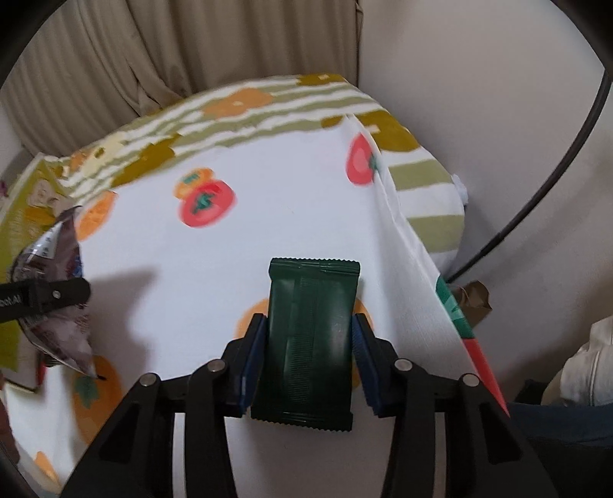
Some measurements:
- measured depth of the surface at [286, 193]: 0.203 m.
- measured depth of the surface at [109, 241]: 0.192 m.
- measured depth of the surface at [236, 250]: 0.177 m.
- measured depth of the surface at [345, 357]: 0.109 m.
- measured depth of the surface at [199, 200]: 0.209 m.
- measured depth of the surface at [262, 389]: 0.102 m.
